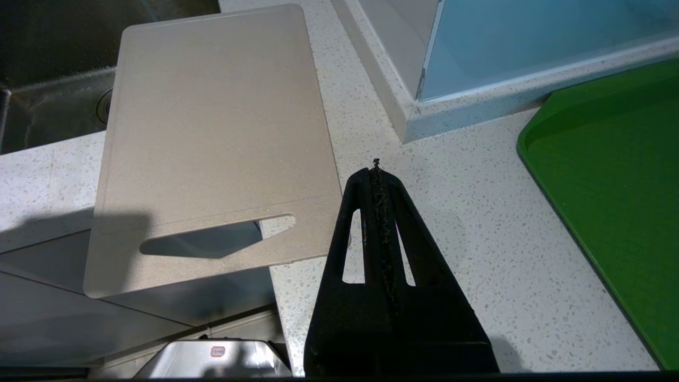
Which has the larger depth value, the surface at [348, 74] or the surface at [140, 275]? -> surface at [348, 74]
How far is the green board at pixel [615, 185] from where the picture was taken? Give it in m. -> 0.350
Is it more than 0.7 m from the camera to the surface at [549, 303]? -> no
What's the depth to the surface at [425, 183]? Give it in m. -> 0.361
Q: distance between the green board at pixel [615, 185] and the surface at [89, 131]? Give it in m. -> 0.874
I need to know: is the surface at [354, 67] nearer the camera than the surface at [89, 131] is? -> yes
